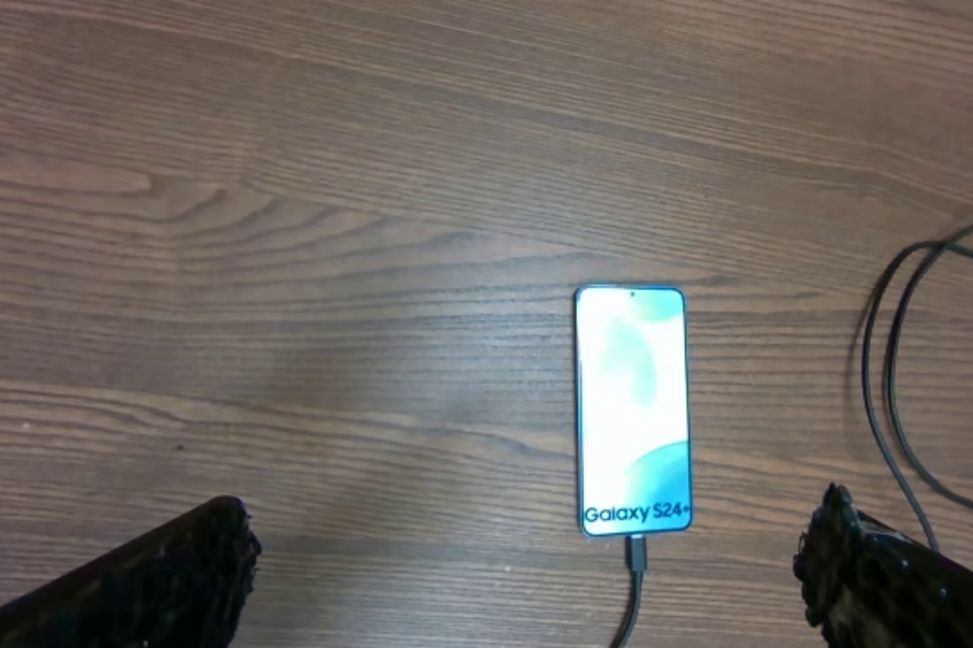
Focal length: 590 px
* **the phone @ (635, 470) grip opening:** 7 cm.
